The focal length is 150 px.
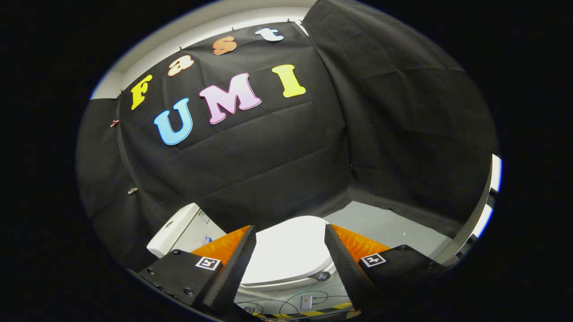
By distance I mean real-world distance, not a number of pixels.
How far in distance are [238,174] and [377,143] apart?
0.910 m

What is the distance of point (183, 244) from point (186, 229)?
0.078 metres

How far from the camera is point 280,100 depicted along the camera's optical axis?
0.851 metres

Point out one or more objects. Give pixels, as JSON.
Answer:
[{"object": "closed toilet lid", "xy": [288, 257]}]

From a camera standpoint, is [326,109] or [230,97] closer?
[230,97]

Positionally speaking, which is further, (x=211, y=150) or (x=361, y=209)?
(x=361, y=209)

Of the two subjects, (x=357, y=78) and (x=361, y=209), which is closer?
(x=357, y=78)

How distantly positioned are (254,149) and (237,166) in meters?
0.157

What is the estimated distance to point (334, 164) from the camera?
3.447ft

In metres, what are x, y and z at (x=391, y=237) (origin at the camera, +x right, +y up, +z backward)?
(0.543, -0.434, -0.562)

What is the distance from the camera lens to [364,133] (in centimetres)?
87.8

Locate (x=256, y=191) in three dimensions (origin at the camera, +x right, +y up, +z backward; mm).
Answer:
(-224, -182, -932)

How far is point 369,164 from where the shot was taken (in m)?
0.942

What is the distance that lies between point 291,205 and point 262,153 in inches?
18.59

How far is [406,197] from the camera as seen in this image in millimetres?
711

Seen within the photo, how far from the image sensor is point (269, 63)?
79.3 centimetres

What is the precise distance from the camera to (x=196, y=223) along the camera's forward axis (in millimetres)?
431

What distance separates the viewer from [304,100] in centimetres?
88.7
